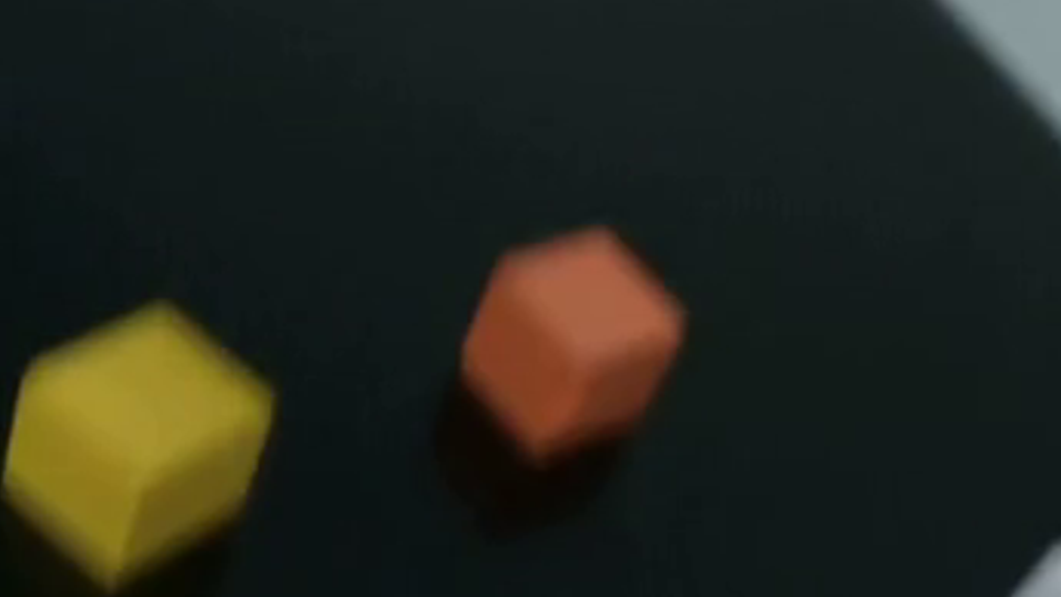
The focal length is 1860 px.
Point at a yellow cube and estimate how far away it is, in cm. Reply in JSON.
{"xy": [143, 426], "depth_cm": 36.9}
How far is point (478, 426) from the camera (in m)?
0.448
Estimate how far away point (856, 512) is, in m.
0.481
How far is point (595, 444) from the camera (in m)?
0.461
